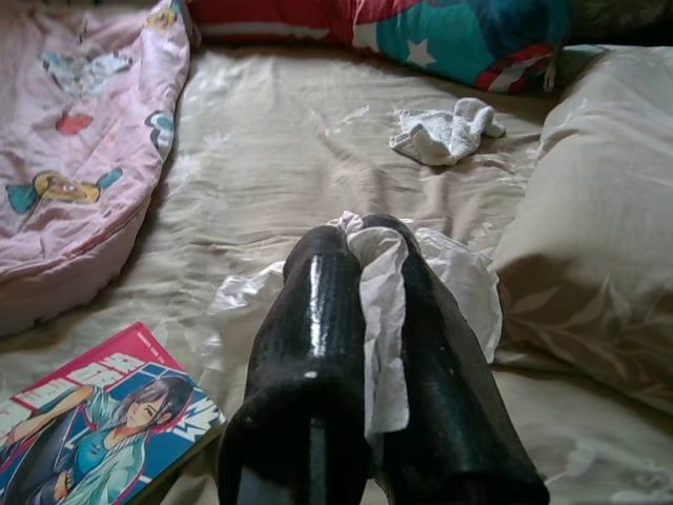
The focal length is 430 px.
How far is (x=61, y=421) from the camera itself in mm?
337

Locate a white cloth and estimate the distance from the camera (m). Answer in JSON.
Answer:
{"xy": [442, 132], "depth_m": 0.667}

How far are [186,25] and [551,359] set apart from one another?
3.156ft

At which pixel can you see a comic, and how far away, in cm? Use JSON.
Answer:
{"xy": [95, 422], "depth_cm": 33.5}

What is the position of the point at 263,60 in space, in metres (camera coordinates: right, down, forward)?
(-0.162, -0.422, 0.924)

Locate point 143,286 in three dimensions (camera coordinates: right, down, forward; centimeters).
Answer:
(-20.9, 3.7, 45.6)

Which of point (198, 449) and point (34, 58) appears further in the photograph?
point (34, 58)

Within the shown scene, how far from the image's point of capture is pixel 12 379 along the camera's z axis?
377 mm

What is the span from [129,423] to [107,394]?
40 mm

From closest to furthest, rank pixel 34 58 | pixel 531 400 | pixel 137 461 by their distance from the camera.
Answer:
pixel 137 461 → pixel 531 400 → pixel 34 58

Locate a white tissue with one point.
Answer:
(383,317)

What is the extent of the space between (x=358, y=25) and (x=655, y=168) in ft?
2.145

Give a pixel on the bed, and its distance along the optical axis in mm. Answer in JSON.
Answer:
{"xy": [273, 136], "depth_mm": 698}

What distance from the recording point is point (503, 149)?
26.50 inches

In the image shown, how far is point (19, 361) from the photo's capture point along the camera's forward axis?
390mm

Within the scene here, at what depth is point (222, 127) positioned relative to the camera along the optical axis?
0.719 metres

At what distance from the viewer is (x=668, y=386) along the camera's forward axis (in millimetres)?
337

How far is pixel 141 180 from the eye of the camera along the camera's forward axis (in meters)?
0.538

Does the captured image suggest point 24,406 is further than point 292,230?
No

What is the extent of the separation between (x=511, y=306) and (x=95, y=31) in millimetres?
1102

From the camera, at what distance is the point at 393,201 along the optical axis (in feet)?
1.879
